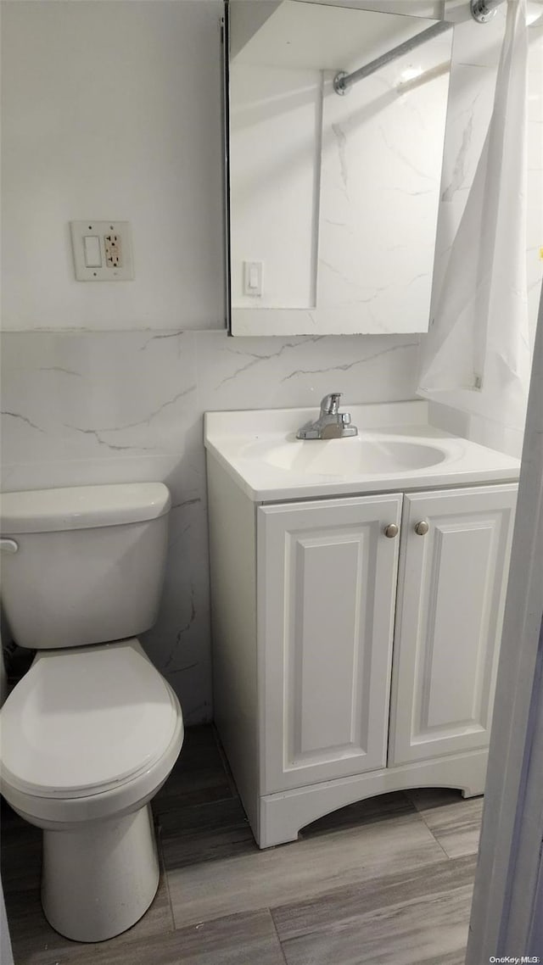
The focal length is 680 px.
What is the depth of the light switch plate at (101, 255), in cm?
157.2
